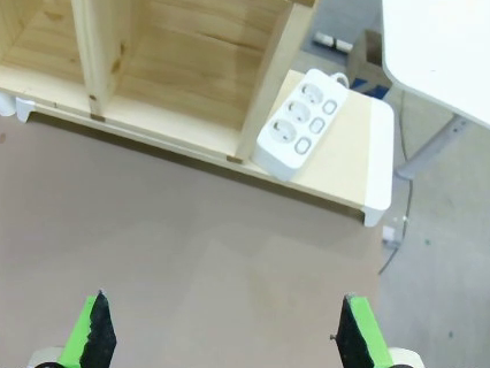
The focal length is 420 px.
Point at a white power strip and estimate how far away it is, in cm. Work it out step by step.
Pixel: (289, 139)
Edges: (281, 106), (322, 135)
Apparent span = sqrt((322 - 281)**2 + (135 - 106)**2) = 50 px
Actual span ~ 7.0 cm
Distance = focal length * actual span / apparent span = 420 * 7.0 / 50 = 58.8 cm
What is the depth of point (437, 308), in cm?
153.7
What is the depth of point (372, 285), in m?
0.561
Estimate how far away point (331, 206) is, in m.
0.605
